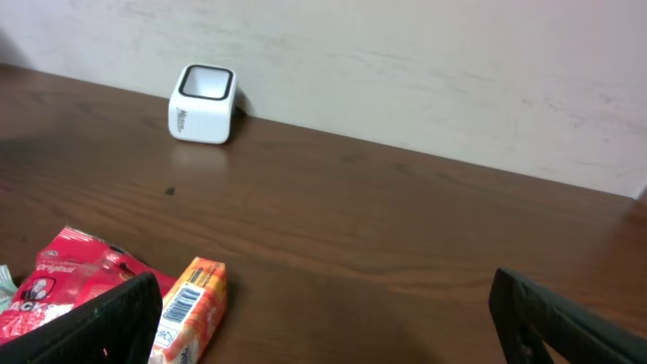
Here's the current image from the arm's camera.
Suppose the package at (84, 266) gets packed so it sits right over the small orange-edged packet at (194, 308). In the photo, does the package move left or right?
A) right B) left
A) right
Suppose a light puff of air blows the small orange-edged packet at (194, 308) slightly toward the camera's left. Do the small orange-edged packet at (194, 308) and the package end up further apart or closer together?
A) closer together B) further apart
A) closer together
